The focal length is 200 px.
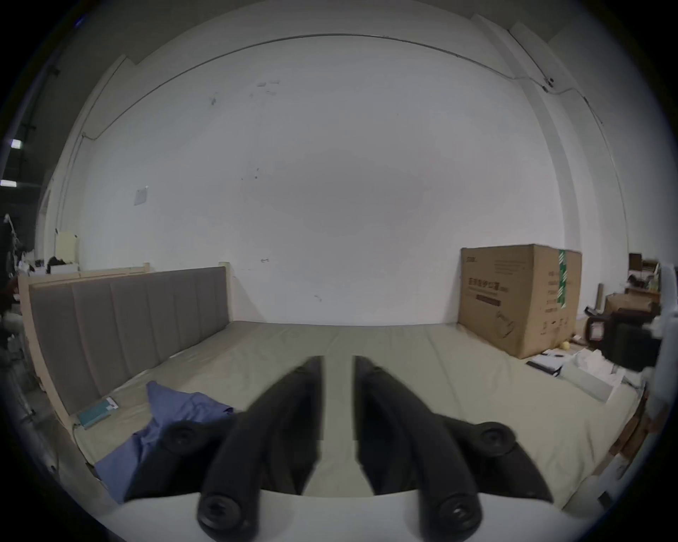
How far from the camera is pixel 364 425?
0.067 meters

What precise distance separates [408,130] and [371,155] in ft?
1.176

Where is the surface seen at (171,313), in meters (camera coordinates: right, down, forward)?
(-0.697, 0.174, 0.630)

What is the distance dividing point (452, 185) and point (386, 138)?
0.534 m

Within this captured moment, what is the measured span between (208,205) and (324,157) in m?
0.837

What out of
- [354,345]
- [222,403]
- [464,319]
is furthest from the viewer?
[464,319]

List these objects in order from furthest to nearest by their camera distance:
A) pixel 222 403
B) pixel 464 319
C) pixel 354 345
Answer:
pixel 464 319
pixel 354 345
pixel 222 403

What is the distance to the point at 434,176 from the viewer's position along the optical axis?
1.118 m

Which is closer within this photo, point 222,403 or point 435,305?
point 222,403

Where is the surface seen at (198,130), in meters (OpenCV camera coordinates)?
(-1.134, -1.140, 1.084)

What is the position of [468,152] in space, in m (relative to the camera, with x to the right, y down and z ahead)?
(0.936, -0.870, 1.096)

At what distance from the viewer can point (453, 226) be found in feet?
3.743

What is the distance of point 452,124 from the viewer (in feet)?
3.549

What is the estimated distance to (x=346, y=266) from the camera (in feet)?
3.819

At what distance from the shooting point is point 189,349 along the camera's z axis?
685 millimetres

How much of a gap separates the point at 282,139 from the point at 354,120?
0.492 m

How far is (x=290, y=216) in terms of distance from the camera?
1.144 metres

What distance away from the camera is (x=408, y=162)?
43.86 inches

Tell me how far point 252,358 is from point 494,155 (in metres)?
2.044

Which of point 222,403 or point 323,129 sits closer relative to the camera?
point 222,403

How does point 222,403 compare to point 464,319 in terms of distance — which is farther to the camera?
point 464,319

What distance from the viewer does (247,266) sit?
116.8 centimetres

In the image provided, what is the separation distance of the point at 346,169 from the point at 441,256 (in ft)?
2.624
